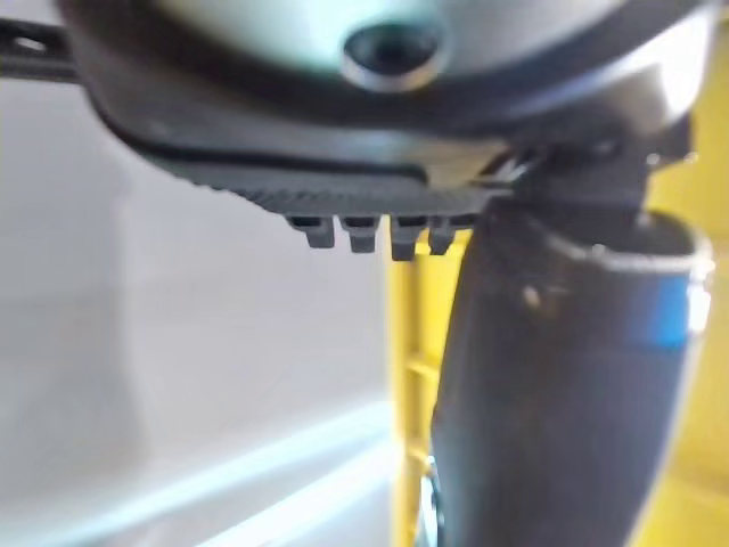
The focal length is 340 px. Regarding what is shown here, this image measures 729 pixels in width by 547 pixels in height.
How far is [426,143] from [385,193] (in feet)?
0.06

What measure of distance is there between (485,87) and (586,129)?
16 millimetres

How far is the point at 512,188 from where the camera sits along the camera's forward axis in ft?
0.20

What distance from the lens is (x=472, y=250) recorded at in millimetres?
68

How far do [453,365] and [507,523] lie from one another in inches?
1.35

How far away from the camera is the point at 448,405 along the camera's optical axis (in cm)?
7.4

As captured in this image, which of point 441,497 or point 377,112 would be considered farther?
point 441,497

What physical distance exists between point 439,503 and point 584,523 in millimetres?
31

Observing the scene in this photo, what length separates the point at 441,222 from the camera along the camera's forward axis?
10.2 cm

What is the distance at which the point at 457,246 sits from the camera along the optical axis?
0.16 metres

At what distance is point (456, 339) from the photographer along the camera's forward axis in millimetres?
72

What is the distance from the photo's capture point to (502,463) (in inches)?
2.60

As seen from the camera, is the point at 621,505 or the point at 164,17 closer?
the point at 164,17

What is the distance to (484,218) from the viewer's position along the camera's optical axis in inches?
2.66

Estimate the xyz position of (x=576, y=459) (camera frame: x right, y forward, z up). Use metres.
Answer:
(0.035, 0.060, -0.029)

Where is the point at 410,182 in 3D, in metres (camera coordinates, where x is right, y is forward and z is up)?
(0.005, 0.058, 0.019)

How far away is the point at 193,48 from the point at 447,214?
5.6 centimetres

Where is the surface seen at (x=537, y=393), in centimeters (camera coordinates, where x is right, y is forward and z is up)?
(2.8, 6.0, -1.7)

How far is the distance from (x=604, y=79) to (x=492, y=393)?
0.170ft

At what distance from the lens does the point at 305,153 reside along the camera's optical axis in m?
0.05
